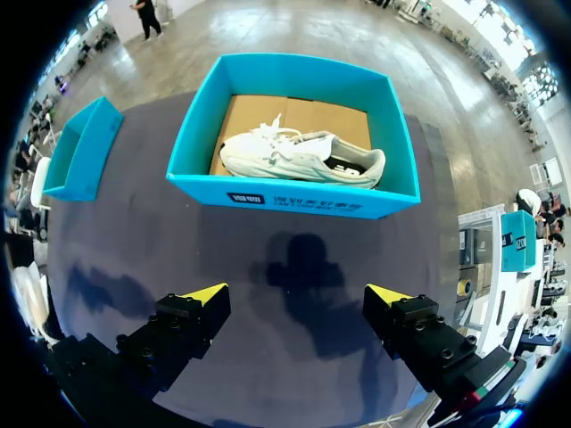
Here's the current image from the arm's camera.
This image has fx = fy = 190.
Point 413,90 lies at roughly 1546 millimetres from the camera.
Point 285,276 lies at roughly 338 millimetres from the camera.
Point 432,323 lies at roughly 61 millimetres from the camera.
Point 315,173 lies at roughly 277 millimetres from the camera.
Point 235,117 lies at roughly 375 millimetres from the camera.
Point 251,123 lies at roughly 377 millimetres from the camera.
